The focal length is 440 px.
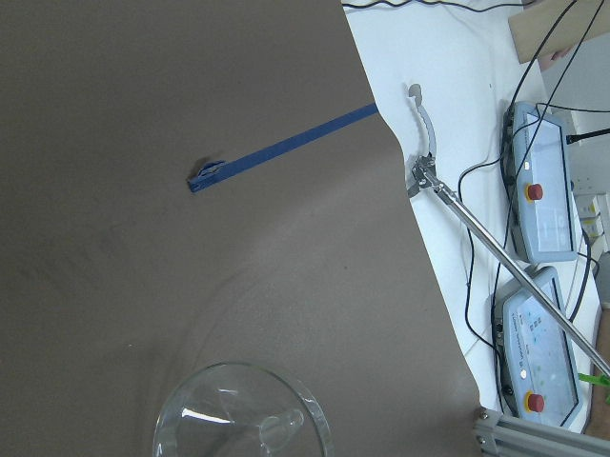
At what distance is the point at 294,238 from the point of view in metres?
0.36

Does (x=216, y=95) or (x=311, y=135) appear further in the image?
(x=311, y=135)

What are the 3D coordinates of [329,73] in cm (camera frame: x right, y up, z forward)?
(2.2, 14.3, 40.3)

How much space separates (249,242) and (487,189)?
0.56 meters

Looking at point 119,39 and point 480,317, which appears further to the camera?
point 480,317

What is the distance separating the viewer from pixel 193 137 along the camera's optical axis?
0.31 meters

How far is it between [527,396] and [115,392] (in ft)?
2.29

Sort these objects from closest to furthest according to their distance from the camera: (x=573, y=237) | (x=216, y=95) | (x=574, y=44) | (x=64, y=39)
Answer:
(x=64, y=39), (x=216, y=95), (x=574, y=44), (x=573, y=237)

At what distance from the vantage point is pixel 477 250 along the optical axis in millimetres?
726

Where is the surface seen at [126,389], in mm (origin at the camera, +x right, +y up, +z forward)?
(-110, -98, 272)

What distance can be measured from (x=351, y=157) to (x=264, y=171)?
0.10 metres

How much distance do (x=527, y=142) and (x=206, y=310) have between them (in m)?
0.71

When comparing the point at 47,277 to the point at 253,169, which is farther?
the point at 253,169

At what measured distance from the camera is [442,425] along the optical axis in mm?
467

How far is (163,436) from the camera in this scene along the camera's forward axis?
0.930 ft

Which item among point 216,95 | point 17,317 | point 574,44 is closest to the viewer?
point 17,317

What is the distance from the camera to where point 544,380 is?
2.570 feet

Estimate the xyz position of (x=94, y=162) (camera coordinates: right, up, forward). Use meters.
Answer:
(-0.129, 0.042, 0.271)

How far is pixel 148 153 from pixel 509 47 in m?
0.81

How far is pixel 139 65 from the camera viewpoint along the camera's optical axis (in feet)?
0.96

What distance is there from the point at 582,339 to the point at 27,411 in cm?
85.8

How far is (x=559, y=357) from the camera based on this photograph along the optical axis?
0.83m

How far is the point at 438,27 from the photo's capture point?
70.7 centimetres
